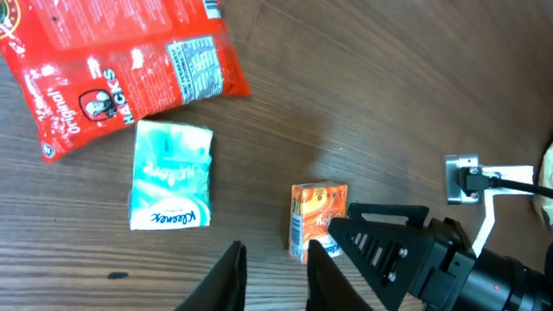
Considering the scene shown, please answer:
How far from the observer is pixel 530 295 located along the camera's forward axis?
0.636 ft

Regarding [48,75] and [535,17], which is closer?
[48,75]

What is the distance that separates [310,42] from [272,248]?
203 millimetres

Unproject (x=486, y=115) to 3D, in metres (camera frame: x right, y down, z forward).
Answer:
(0.349, -0.069, 0.463)

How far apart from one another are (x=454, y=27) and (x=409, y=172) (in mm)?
212

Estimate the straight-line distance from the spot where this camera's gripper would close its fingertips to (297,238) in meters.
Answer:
0.18

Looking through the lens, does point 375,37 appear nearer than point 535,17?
Yes

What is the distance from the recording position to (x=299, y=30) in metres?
0.26

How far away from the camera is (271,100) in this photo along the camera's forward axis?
25.4 centimetres

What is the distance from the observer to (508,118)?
0.51m

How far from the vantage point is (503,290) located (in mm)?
198

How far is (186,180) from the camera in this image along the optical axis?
0.19 m

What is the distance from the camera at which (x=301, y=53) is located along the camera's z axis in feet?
0.87

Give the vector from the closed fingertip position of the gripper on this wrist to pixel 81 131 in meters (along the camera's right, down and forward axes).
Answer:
(-0.111, -0.048, 0.064)

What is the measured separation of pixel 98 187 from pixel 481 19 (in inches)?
21.28

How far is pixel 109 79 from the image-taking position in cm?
15.9

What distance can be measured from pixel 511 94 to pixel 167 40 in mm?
591

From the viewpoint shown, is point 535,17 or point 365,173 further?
point 535,17

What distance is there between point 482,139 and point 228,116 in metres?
0.45

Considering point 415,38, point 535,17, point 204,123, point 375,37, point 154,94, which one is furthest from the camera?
point 535,17

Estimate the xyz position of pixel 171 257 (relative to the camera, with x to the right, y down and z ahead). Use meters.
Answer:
(-0.085, 0.081, 0.226)

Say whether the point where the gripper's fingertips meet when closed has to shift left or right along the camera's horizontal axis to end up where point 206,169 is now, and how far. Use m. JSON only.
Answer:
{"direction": "left", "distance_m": 0.051}

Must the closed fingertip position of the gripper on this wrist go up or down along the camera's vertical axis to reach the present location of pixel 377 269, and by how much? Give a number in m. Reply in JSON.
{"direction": "down", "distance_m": 0.056}

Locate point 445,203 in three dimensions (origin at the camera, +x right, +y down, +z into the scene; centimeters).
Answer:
(26.1, 7.3, 43.1)

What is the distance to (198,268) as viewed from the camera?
23.9 cm

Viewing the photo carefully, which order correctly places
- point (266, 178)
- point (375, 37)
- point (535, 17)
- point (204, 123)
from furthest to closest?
point (535, 17) → point (375, 37) → point (266, 178) → point (204, 123)

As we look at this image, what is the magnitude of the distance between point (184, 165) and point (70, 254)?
0.10 metres
